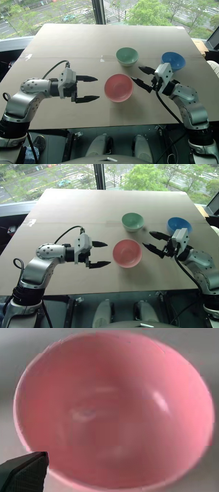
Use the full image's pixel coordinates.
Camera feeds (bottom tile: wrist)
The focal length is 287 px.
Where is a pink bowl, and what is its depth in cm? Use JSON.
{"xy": [112, 409], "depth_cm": 25.6}
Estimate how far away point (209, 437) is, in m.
0.186
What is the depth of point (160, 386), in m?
0.244
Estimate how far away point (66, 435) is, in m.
0.240
